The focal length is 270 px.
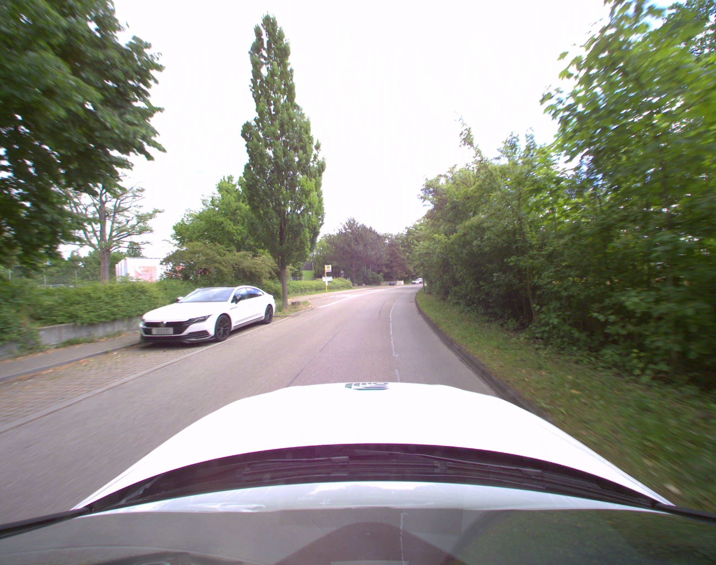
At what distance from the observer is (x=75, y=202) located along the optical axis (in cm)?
656

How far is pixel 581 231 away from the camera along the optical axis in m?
4.19

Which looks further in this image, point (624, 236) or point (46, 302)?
point (46, 302)

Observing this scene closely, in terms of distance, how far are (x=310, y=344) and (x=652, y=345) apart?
6235mm

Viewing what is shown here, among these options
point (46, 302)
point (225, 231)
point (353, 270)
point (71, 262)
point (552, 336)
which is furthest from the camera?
point (353, 270)

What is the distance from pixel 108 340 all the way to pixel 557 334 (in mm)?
10837

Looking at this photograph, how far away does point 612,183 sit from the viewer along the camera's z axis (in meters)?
4.02

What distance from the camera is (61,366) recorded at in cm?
497

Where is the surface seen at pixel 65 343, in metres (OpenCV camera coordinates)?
(-7.01, 1.45, 6.31)

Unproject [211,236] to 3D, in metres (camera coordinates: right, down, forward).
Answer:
(-13.26, -3.86, 23.43)

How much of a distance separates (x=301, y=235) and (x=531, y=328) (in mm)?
9908

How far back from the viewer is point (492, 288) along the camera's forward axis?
7.70m

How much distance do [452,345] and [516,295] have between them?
3.43 metres

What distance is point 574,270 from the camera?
5066 millimetres

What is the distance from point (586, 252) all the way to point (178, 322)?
8798 mm

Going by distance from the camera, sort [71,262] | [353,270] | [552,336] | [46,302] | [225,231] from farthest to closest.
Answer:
[353,270] > [225,231] > [71,262] > [46,302] > [552,336]

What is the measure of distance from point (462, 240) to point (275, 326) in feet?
22.0

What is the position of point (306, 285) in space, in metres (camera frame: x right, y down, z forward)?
(-6.51, 0.47, 30.76)

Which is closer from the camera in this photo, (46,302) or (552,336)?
(552,336)

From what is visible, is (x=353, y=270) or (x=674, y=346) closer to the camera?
(x=674, y=346)

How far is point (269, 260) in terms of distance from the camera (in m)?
20.0

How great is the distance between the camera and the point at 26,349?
220 inches

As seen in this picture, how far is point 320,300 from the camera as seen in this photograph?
21444 mm
